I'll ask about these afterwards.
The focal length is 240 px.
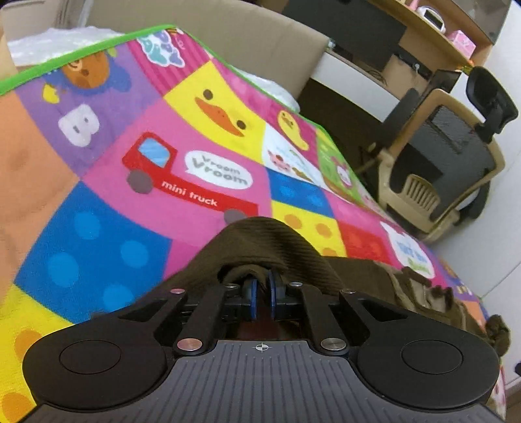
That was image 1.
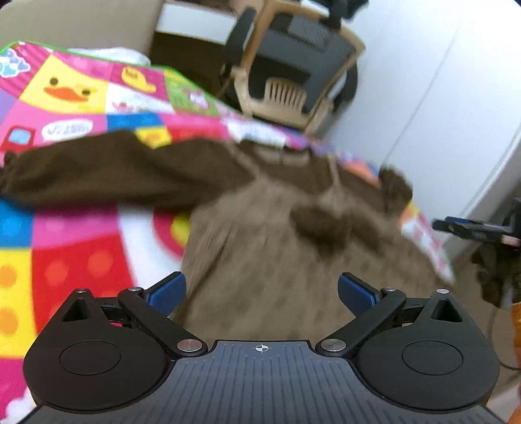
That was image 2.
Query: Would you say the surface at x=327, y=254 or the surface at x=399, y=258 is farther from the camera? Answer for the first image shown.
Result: the surface at x=399, y=258
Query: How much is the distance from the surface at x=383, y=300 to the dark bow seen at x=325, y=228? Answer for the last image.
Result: approx. 18.0 cm
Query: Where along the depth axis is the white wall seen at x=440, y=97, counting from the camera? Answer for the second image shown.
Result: approx. 59.2 cm
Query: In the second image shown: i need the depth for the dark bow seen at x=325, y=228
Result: approx. 25.9 cm
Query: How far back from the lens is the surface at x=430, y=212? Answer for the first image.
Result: approx. 82.9 cm
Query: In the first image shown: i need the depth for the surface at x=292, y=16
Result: approx. 104.4 cm
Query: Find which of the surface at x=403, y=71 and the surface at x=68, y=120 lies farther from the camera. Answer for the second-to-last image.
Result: the surface at x=403, y=71
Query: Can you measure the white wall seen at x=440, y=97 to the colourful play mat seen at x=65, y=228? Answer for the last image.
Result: approx. 99.5 cm
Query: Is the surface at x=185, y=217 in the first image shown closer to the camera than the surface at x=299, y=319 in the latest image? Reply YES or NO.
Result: NO
